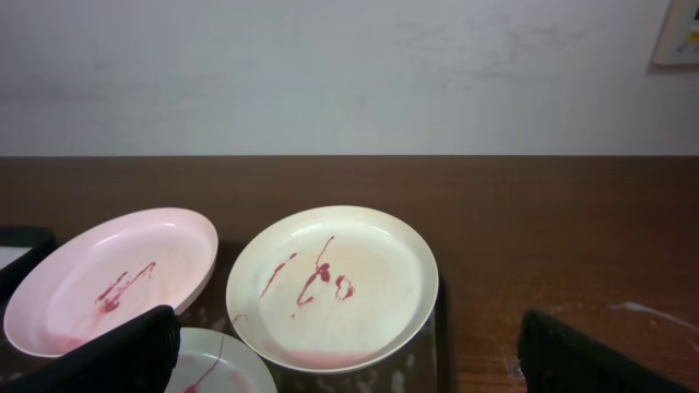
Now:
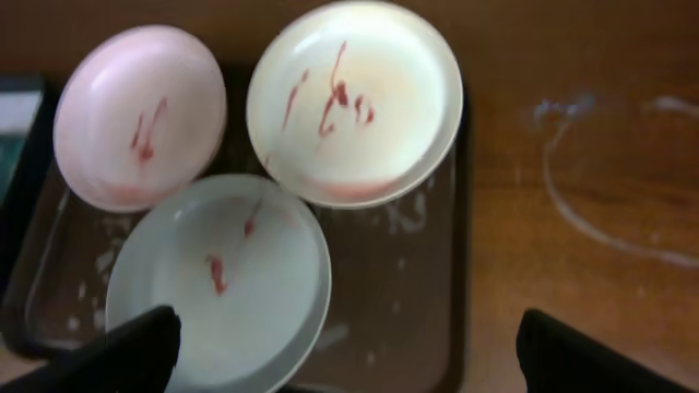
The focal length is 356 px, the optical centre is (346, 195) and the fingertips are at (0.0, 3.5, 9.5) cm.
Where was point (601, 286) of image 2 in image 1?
out of view
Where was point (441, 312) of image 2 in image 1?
out of view
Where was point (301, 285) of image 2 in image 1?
out of view
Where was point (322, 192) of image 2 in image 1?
[288, 356]
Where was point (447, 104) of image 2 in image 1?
[424, 285]
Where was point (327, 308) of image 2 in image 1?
out of view
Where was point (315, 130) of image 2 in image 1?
[293, 299]
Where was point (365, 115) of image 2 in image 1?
[344, 291]
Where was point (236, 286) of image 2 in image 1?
out of view
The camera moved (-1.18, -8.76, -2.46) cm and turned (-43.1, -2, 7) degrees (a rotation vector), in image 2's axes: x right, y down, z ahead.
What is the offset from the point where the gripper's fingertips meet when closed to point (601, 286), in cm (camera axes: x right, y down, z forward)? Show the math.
In image 1: out of view, so can't triangulate
Depth by eye ~ 26.2 cm
Right of the camera ~ 19.0 cm
Down from the camera ~ 6.8 cm
From the fingertips = (right, down, depth) - fingertips = (19.0, 6.8, 26.2) - (0.0, 3.5, 9.5) = (19.0, 3.3, 16.7) cm
Between the fingers? no
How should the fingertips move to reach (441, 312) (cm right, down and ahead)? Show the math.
In image 1: out of view, so can't triangulate
Depth by eye ~ 27.4 cm
Right of the camera = (x - centre x) * depth / focal length = (441 - 346) * 27.4 / 356 = 7.3 cm
Down from the camera = (y - centre y) * depth / focal length = (312 - 195) * 27.4 / 356 = 9.0 cm
From the fingertips = (right, down, depth) - fingertips = (7.3, 9.0, 27.4) - (0.0, 3.5, 9.5) = (7.3, 5.5, 17.9) cm
Between the fingers? no
